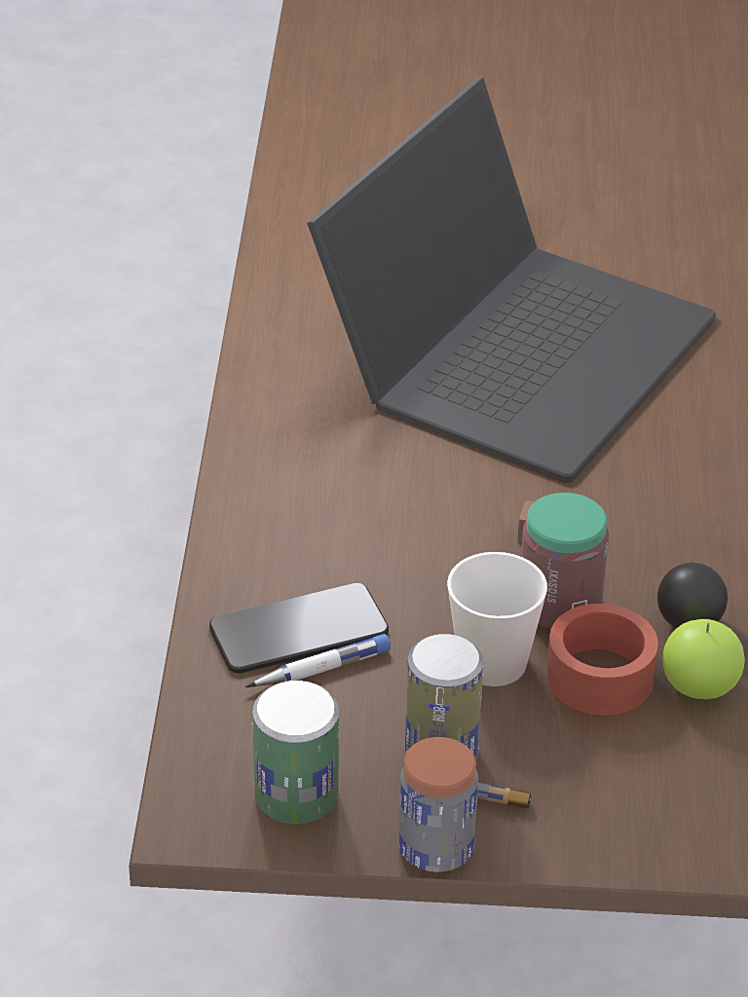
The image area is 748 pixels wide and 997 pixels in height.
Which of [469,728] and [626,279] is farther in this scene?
[626,279]

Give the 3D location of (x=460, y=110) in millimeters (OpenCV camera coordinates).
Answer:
(95, -428, 2687)

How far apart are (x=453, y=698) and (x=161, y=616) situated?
4.296ft

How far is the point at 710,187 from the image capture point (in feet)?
9.65

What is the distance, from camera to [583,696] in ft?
7.34

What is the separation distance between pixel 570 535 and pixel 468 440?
0.993 feet

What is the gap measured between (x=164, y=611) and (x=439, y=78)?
82.9cm

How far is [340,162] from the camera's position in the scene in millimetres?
2974

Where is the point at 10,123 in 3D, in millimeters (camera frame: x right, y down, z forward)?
(-651, -672, 4369)

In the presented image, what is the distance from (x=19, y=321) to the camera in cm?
390.2

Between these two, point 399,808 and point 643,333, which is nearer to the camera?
point 399,808

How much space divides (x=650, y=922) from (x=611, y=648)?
76.0 cm

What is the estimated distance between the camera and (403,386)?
2.61 meters

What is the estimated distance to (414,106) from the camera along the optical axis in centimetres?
307.7

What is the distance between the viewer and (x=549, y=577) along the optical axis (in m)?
2.29

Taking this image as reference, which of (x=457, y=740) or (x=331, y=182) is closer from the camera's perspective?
(x=457, y=740)

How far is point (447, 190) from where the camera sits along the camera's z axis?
2.67 m
